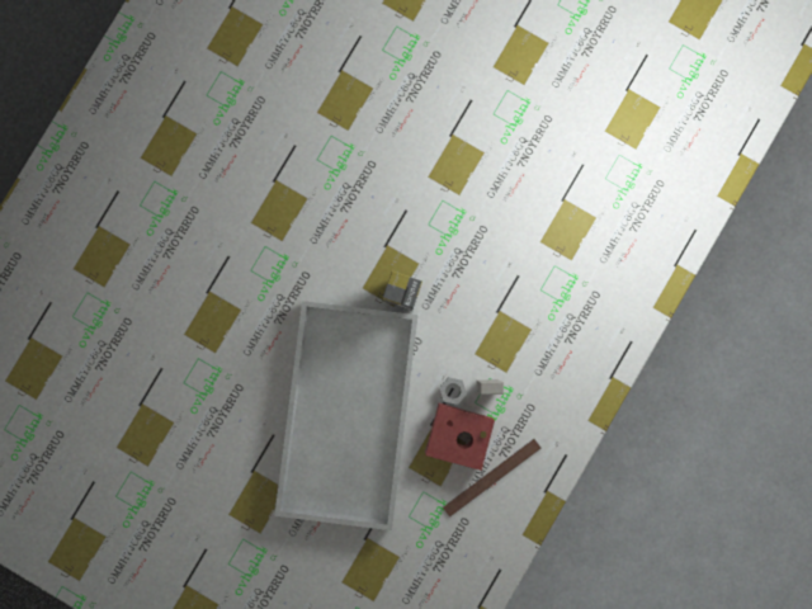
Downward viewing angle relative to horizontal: 88°
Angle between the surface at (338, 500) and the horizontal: 0°
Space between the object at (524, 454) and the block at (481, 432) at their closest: 0.014 m
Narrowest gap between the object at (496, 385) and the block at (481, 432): 0.028 m
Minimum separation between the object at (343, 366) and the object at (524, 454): 0.063 m
